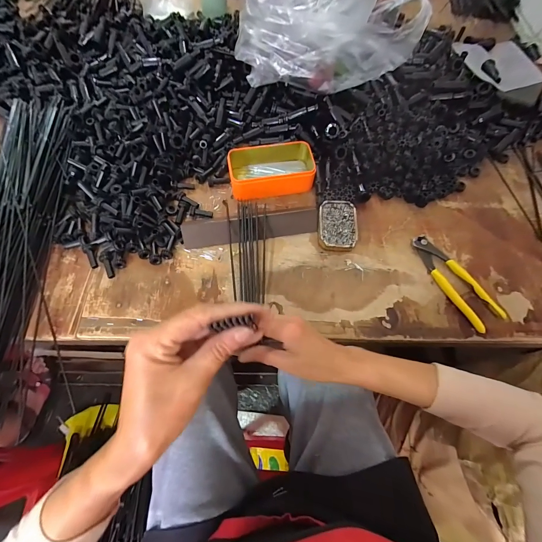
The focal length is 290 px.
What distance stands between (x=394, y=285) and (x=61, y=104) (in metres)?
0.662

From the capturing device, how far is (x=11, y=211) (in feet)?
1.438

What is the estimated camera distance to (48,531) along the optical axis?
22.3 centimetres

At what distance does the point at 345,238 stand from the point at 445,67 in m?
0.450

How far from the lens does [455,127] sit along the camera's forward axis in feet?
1.784

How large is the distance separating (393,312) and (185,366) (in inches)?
12.91

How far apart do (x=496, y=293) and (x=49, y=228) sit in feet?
2.289

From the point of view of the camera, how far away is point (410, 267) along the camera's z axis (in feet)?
1.515

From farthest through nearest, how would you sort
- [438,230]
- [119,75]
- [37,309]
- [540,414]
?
[119,75] > [438,230] > [37,309] > [540,414]

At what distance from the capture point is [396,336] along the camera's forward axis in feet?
1.370

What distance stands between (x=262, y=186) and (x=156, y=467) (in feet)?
1.549

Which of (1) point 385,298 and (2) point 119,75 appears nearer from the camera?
(1) point 385,298

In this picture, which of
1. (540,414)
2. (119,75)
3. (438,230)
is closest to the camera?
(540,414)

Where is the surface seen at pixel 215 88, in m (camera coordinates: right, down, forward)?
(-0.112, -0.366, 0.587)

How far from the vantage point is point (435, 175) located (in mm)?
517

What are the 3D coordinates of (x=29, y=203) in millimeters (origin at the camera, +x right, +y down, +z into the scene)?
(-368, -103, 445)

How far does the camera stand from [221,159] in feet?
1.745

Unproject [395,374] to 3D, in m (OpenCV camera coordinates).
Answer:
(0.145, 0.120, 0.339)

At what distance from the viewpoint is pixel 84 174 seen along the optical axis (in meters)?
0.479

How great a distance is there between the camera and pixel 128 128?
1.630 ft

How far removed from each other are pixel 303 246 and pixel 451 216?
26.2 cm

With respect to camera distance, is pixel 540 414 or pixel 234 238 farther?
pixel 234 238

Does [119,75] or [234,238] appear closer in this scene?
[234,238]
